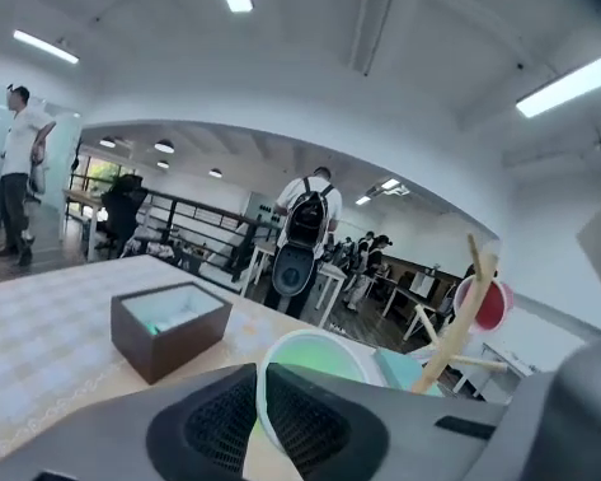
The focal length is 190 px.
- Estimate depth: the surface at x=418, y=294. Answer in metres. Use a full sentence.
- The estimated depth of the surface at x=418, y=294 from the camera is 3.75 meters.
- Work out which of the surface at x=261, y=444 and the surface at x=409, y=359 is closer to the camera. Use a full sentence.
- In this photo, of the surface at x=261, y=444 and the surface at x=409, y=359, the one closer to the camera is the surface at x=261, y=444.
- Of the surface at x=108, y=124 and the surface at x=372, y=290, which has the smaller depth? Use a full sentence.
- Between the surface at x=108, y=124 and the surface at x=372, y=290, the lens is nearest to the surface at x=108, y=124.
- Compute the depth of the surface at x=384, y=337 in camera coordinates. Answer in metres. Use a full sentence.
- The distance between the lens and the surface at x=384, y=337 is 3.01 meters.
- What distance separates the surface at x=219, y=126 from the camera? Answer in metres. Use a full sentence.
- From the viewpoint of this photo, the surface at x=219, y=126 is 2.77 meters away.
